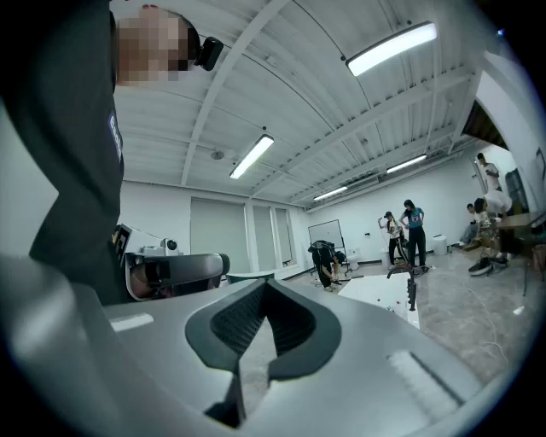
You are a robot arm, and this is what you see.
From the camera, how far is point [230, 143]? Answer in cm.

Around 204.3cm.

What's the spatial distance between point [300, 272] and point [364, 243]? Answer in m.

Around 2.697m.

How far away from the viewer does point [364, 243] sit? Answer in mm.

Around 4097mm.

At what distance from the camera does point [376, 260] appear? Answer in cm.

Around 370.4cm.

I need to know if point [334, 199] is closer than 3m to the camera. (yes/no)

No.

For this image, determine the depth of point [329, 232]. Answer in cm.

Around 416.2cm.

